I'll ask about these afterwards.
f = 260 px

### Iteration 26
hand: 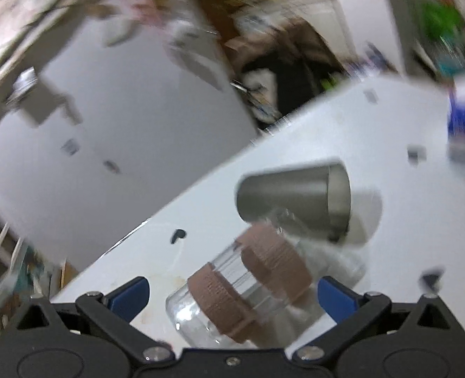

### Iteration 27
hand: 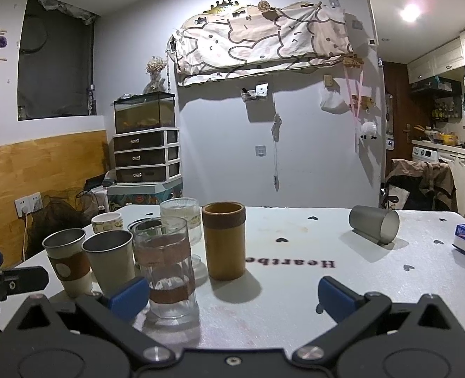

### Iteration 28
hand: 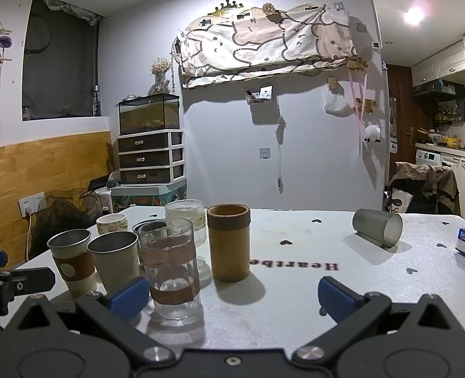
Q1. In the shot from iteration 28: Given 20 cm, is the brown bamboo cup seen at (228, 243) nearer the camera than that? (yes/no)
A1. no

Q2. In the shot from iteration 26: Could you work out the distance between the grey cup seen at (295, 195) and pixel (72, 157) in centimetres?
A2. roughly 93 cm

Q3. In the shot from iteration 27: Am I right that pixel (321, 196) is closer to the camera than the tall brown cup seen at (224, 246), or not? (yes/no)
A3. no

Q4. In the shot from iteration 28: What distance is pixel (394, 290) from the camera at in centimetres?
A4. roughly 34 cm

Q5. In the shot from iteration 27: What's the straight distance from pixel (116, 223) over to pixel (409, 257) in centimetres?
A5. roughly 58 cm

